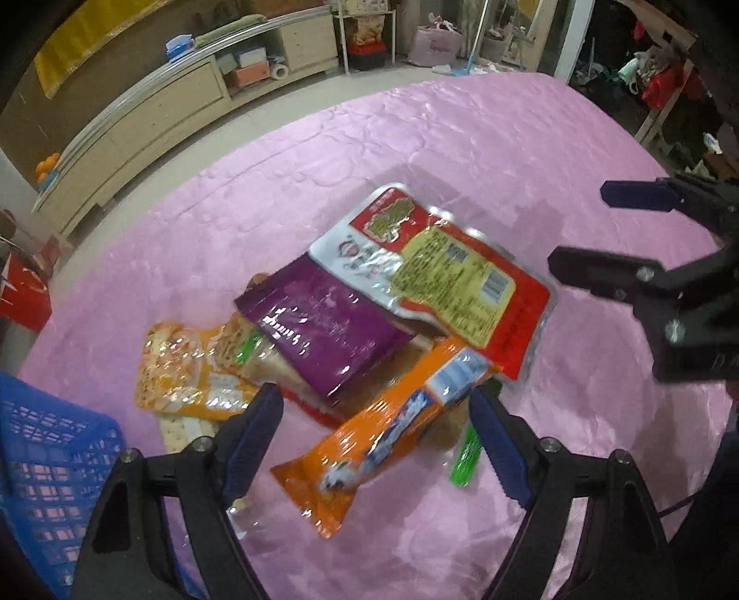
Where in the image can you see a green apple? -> I'd need a view that shows the green apple, and this one doesn't.
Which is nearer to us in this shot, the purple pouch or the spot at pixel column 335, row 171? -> Should be the purple pouch.
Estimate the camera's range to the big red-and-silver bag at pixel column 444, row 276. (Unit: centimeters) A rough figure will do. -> Roughly 16 cm.
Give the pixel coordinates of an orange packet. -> column 388, row 425
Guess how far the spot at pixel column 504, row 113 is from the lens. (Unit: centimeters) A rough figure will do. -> About 24 cm.
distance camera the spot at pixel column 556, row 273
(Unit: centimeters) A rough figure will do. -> The spot at pixel column 556, row 273 sits about 10 cm away.
